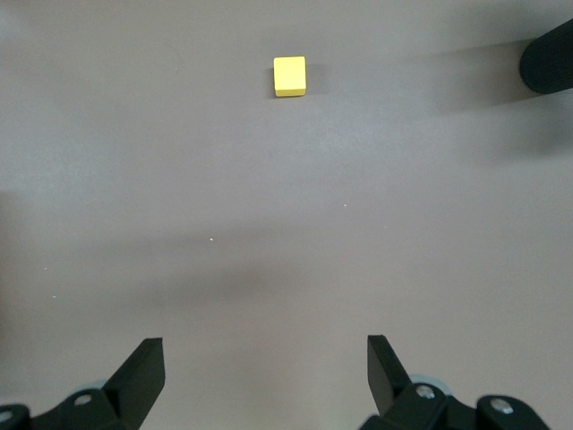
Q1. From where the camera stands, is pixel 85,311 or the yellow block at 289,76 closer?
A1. The yellow block at 289,76

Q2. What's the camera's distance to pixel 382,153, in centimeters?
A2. Approximately 60.0 cm

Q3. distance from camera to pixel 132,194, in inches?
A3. Approximately 24.2 in

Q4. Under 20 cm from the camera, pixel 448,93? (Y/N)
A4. N

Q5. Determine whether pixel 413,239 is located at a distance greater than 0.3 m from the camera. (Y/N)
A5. Y

